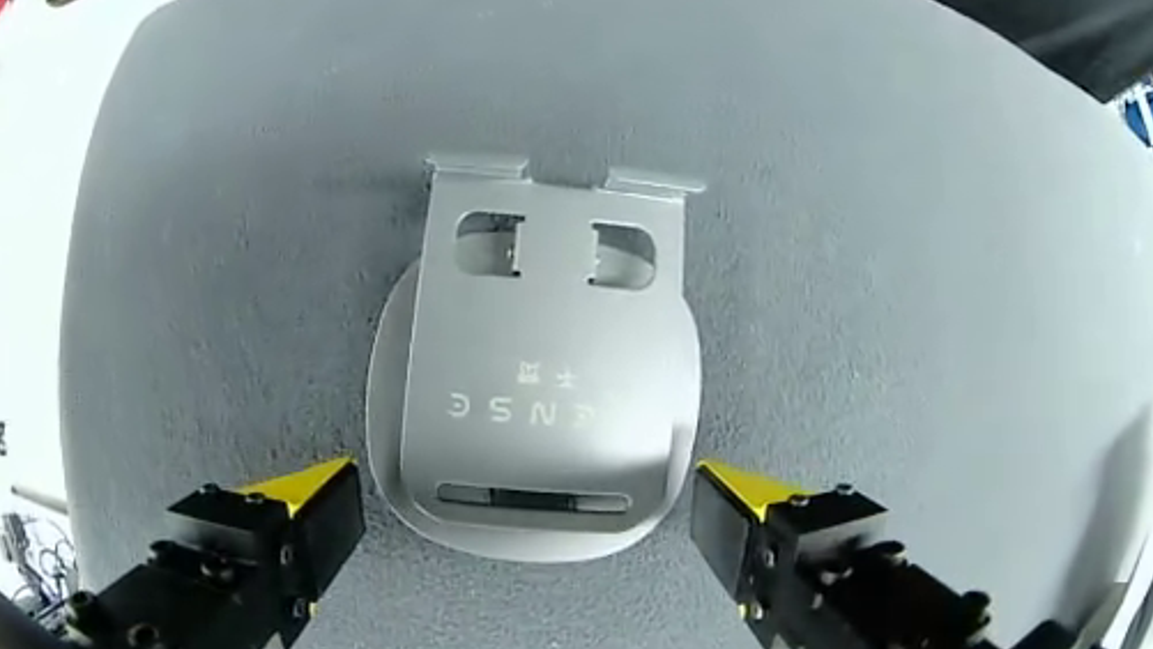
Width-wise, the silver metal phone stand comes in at 82 mm.
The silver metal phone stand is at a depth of 100 mm.
